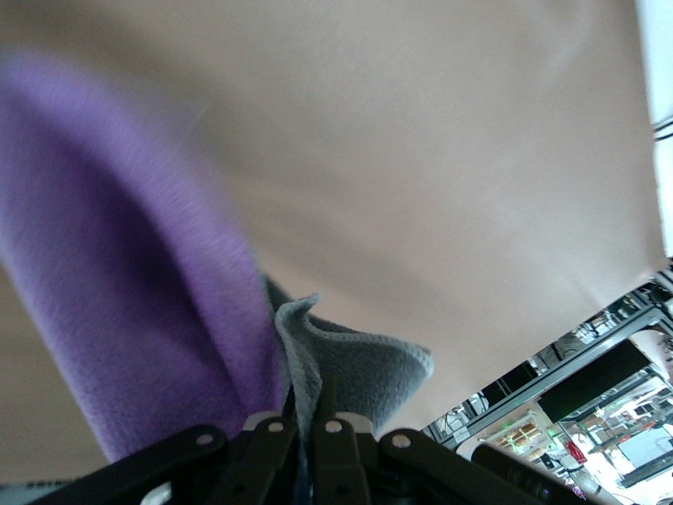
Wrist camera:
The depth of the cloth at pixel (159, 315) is 19.7cm.
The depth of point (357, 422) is 13.1cm.
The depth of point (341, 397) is 14.8cm.
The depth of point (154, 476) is 9.7cm.
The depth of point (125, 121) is 21.4cm.
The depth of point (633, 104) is 60.4cm.
